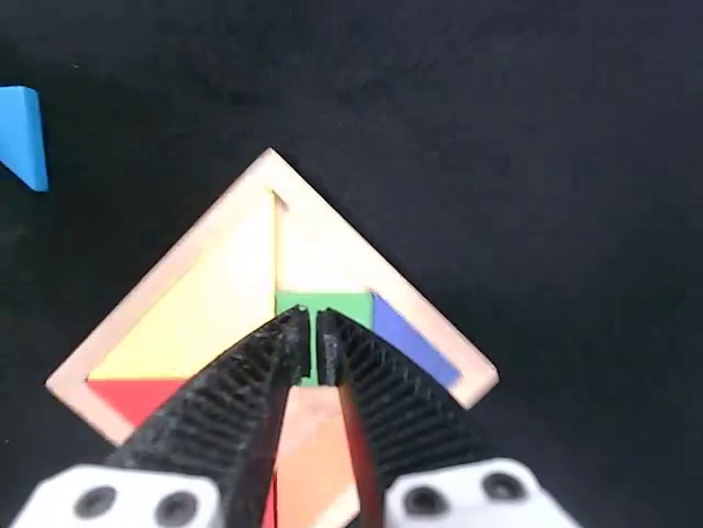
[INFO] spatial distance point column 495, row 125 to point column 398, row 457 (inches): 5.6
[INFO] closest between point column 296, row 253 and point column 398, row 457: point column 398, row 457
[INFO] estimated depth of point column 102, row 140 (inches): 7.1
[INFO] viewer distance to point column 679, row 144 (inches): 7.6
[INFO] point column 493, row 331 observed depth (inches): 7.7
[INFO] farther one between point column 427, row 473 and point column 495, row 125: point column 495, row 125
